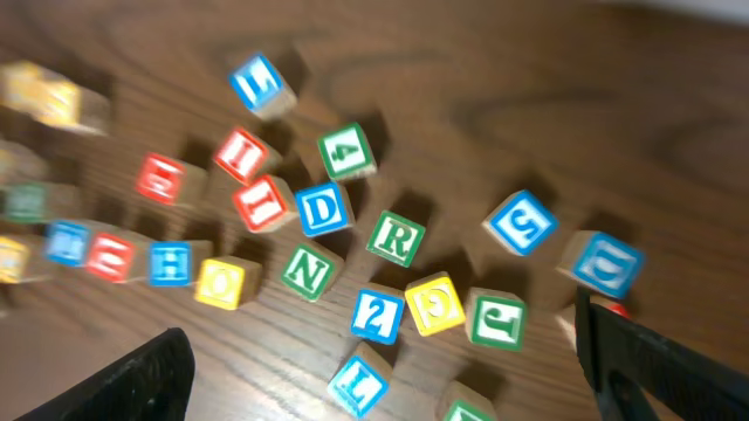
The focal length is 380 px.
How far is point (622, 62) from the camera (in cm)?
25.7
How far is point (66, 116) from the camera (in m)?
0.282
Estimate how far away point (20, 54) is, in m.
0.326
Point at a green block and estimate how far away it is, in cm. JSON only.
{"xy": [399, 233], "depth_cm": 24.3}
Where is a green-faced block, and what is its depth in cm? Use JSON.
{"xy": [313, 267], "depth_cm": 25.0}
